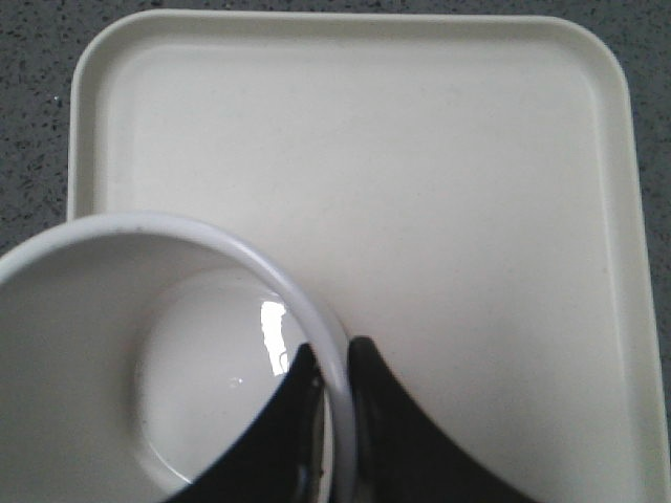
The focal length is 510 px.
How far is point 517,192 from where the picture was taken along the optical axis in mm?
217

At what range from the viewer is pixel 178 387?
17.9 centimetres

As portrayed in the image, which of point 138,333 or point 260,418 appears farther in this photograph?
point 138,333

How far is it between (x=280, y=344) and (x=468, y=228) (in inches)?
3.56

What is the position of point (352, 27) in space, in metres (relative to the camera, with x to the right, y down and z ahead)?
(0.008, -0.086, 0.212)

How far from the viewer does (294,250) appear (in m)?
0.205

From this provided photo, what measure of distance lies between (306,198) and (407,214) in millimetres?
42

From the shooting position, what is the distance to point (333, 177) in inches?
8.30

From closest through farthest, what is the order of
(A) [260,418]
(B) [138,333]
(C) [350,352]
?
(A) [260,418] < (C) [350,352] < (B) [138,333]

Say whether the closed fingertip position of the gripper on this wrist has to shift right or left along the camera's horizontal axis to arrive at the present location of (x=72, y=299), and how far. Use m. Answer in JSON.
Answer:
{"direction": "left", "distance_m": 0.070}

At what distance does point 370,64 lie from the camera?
218 millimetres

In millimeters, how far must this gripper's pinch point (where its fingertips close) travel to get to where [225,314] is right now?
77

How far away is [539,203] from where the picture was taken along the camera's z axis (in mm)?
217

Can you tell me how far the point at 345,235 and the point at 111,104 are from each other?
0.105 metres

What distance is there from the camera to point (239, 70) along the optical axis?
0.697 ft

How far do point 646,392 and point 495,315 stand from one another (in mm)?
65

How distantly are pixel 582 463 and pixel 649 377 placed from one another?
0.043 m

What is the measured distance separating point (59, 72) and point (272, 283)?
0.157 metres

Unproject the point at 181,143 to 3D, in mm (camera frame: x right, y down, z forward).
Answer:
(-60, -38, 206)

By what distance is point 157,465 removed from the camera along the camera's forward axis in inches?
6.83

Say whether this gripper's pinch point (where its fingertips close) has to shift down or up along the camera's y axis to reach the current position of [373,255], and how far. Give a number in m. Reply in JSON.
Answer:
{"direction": "up", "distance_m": 0.026}

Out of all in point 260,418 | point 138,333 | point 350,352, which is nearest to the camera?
point 260,418

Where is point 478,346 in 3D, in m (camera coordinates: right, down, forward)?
(0.058, 0.043, 0.207)

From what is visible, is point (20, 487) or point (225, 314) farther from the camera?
point (225, 314)

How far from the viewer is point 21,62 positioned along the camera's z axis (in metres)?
0.205

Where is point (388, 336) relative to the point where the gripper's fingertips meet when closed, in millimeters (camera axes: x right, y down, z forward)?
(19, 7, 88)
